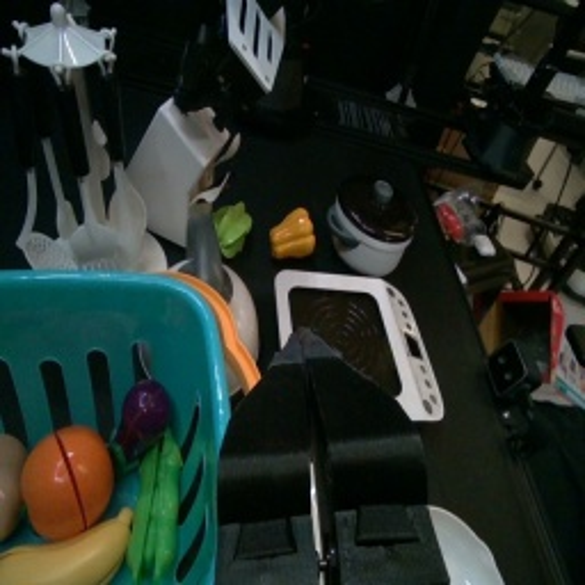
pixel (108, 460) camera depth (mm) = 243
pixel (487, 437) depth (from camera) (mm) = 418
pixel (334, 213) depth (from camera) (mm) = 491
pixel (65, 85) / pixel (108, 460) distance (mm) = 205
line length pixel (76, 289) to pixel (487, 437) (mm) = 434
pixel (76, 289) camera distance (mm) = 229
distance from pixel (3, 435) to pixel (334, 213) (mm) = 388
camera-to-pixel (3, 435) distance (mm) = 242
